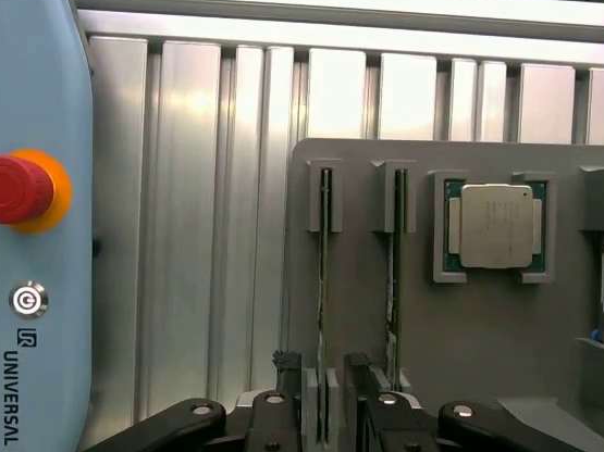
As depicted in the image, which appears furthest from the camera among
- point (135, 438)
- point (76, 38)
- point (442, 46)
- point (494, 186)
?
point (442, 46)

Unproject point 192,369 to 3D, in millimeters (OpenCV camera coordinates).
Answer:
(-61, 80, 235)

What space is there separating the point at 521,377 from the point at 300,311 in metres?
0.13

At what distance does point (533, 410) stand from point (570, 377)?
32 millimetres

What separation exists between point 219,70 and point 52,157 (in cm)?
9.6

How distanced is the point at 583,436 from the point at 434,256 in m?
0.11

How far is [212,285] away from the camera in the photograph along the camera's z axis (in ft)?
0.78

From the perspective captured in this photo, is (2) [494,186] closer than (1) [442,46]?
Yes

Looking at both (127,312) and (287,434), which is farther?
(127,312)

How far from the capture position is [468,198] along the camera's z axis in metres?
0.22

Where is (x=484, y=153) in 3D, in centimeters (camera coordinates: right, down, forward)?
(10.0, -3.9, 23.2)

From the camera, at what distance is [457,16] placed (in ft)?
0.78

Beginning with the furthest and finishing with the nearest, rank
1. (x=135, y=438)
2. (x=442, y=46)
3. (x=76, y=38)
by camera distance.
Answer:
1. (x=442, y=46)
2. (x=76, y=38)
3. (x=135, y=438)

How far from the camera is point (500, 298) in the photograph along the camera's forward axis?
23.2cm

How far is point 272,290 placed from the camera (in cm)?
23.7

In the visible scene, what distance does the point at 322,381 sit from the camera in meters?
0.21

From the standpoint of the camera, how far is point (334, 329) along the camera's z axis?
0.751ft

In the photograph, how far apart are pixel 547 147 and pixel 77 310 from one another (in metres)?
0.26

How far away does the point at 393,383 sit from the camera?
0.21 metres

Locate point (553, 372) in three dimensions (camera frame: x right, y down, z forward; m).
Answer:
(0.140, 0.082, 0.234)

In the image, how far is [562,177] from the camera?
23.4 centimetres

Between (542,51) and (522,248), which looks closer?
(522,248)

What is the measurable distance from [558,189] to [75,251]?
25.1cm
